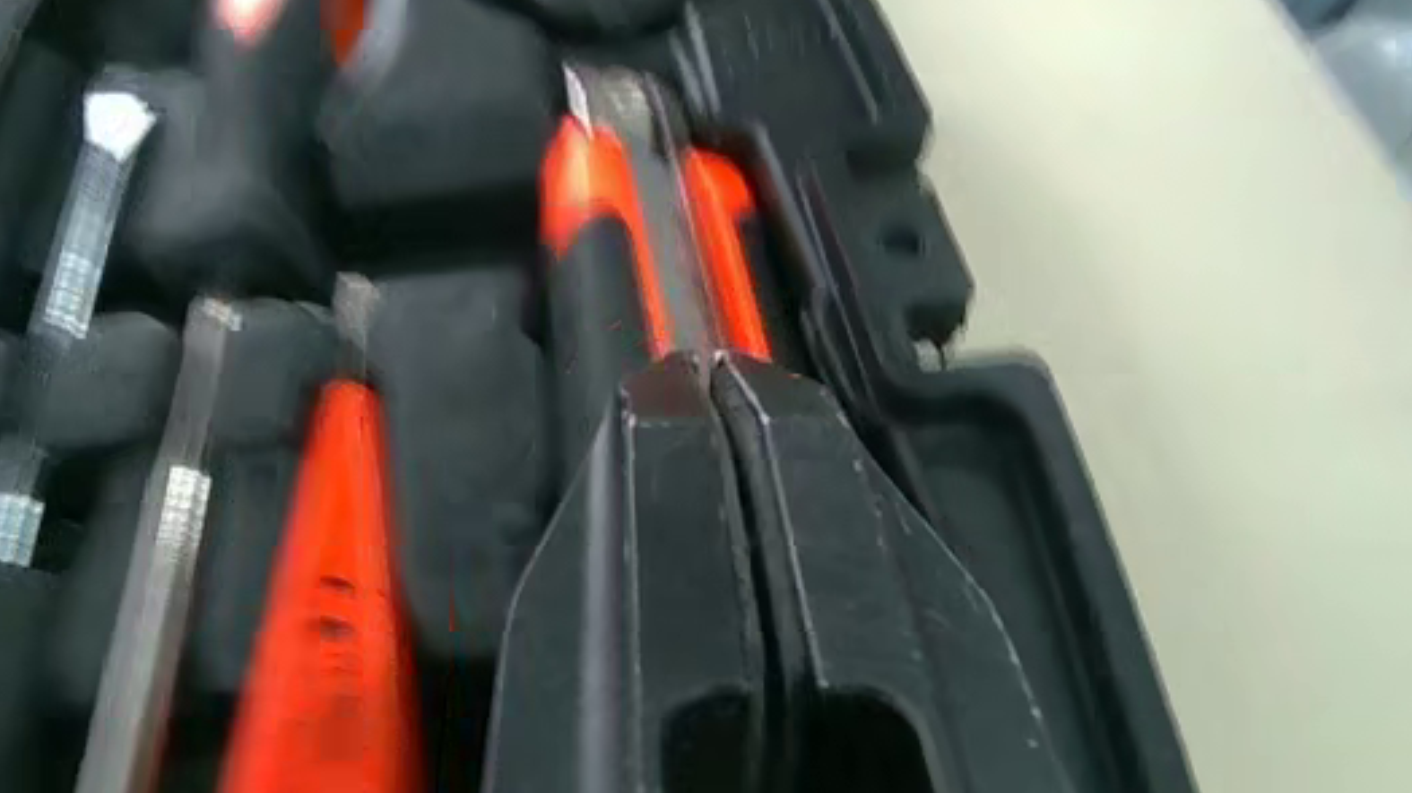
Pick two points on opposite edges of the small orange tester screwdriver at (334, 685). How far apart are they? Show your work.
True span ≈ 1.7 cm
Opposite edges: (251, 674), (419, 697)
Apparent span = √((419 − 251)² + (697 − 674)²) = 170 px
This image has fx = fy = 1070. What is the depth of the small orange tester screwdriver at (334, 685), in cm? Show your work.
Depth = focal length × true span ÷ apparent span = 1070 × 1.7 ÷ 170 = 10.7 cm
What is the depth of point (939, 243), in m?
0.122
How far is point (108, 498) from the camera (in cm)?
12.3
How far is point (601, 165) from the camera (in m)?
0.133
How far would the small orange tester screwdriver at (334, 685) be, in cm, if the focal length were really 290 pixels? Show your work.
Depth = focal length × true span ÷ apparent span = 290 × 1.7 ÷ 170 = 2.9 cm
